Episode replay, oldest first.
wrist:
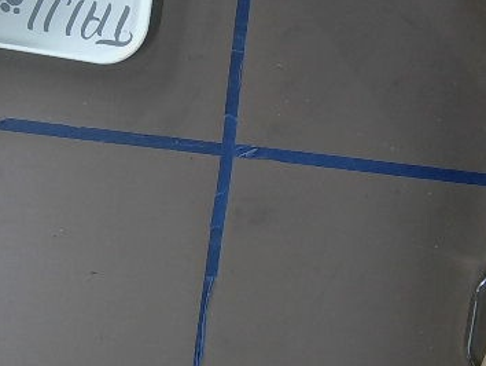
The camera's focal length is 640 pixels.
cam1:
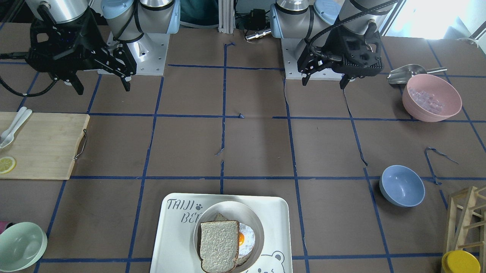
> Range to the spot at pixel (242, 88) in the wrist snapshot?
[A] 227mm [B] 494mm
B
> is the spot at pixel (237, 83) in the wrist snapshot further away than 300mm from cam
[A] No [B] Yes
B
